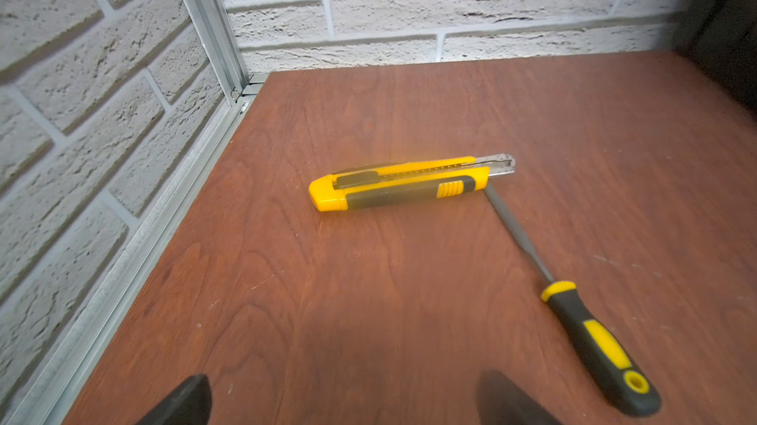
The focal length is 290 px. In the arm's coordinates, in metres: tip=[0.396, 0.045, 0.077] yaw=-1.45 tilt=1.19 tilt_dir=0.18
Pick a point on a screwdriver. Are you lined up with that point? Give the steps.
Screwdriver: pixel (584, 328)
Where the gripper would land if lowered vertically: (366, 413)
Offset right in the picture: about 0.113 m
Offset up in the picture: about 0.030 m
Picture right, in the arm's axes = (cos(yaw), sin(yaw)) = (cos(-1.45), sin(-1.45)) = (0.121, -0.993)
Picture up, in the arm's axes = (-sin(yaw), cos(yaw)) = (0.993, 0.121)
Move = offset right * picture right + offset up * picture up = 0.113 * (0.121, -0.993) + 0.030 * (0.993, 0.121) = (0.043, -0.109) m
New position = tip + move = (0.396, 0.045) + (0.043, -0.109) = (0.439, -0.064) m
Distance to move = sqrt(0.043^2 + (-0.109)^2) = 0.117 m
Lined up (within 0.02 m)? 0.117 >= 0.02, so no
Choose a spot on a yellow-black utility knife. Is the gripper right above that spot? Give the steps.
Yellow-black utility knife: pixel (404, 183)
Where the gripper would land if lowered vertically: (366, 413)
Offset right in the picture: about 0.037 m
Offset up in the picture: about 0.139 m
Picture right, in the arm's axes = (cos(yaw), sin(yaw)) = (cos(-1.45), sin(-1.45)) = (0.121, -0.993)
Picture up, in the arm's axes = (-sin(yaw), cos(yaw)) = (0.993, 0.121)
Move = offset right * picture right + offset up * picture up = 0.037 * (0.121, -0.993) + 0.139 * (0.993, 0.121) = (0.143, -0.020) m
New position = tip + move = (0.396, 0.045) + (0.143, -0.020) = (0.539, 0.025) m
Distance to move = sqrt(0.143^2 + (-0.020)^2) = 0.144 m
Lined up (within 0.02 m)? 0.144 >= 0.02, so no
